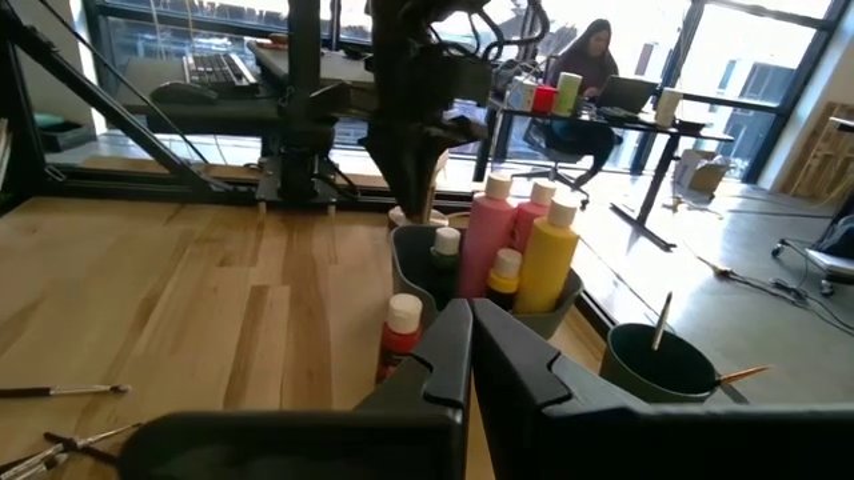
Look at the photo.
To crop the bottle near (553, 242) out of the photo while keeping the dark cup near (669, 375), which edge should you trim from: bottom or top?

Top

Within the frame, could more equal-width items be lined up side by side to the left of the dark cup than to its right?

Yes

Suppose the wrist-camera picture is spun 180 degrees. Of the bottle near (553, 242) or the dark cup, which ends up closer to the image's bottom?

The bottle

